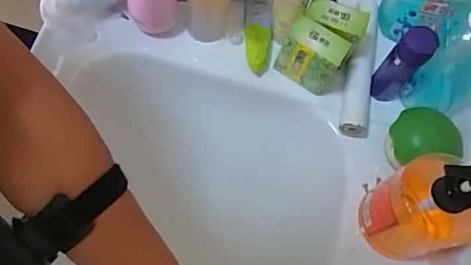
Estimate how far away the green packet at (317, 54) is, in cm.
52.2
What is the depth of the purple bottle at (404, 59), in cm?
50.5
